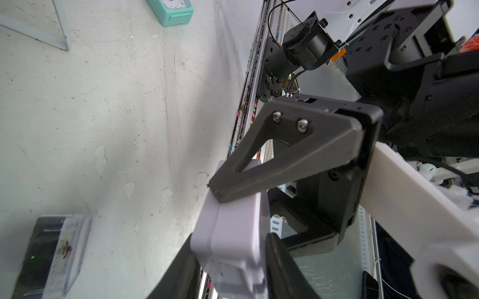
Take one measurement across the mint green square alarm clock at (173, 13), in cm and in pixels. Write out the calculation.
Actual size ~ 6.5 cm
Edge pixels: (154, 13), (192, 13)
Size in pixels = 192 - 154 = 38 px
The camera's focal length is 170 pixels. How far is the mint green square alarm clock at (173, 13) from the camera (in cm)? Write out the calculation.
Depth = focal length * actual size / size in pixels = 170 * 6.5 / 38 = 29.1 cm
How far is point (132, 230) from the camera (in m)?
0.208
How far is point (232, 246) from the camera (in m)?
0.069
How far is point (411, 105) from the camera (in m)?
0.136
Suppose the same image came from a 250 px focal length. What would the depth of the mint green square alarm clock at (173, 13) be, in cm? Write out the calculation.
Depth = focal length * actual size / size in pixels = 250 * 6.5 / 38 = 42.8 cm
